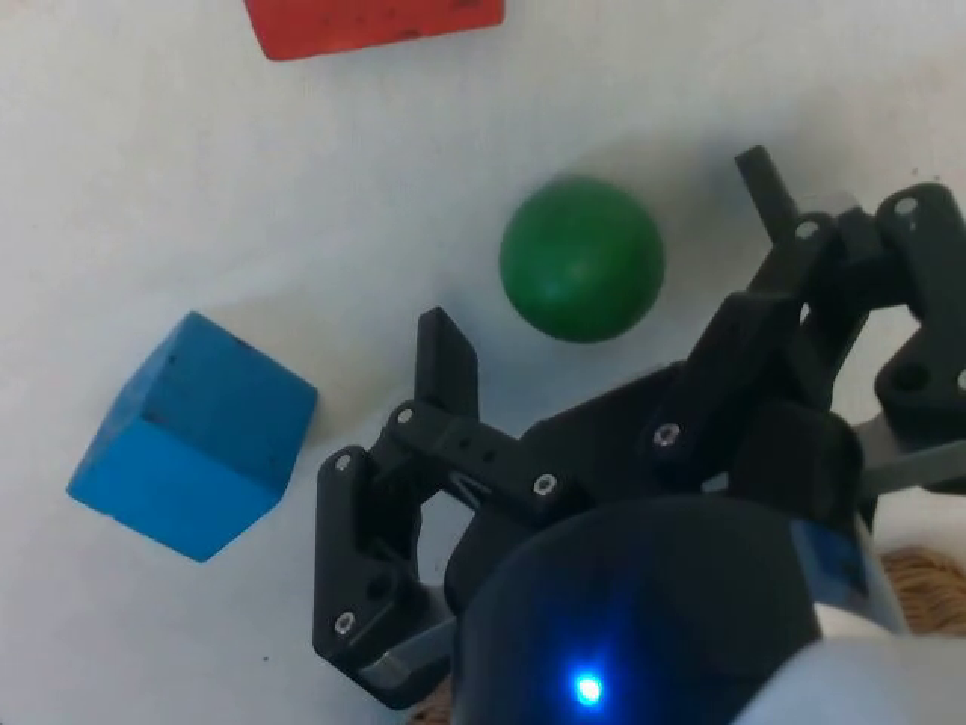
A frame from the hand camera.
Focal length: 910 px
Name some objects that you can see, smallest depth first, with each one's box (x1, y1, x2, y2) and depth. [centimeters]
1. green ball: [500, 177, 664, 343]; 22.3 cm
2. blue cube: [68, 313, 317, 562]; 27.1 cm
3. brown wicker basket: [409, 548, 966, 725]; 33.3 cm

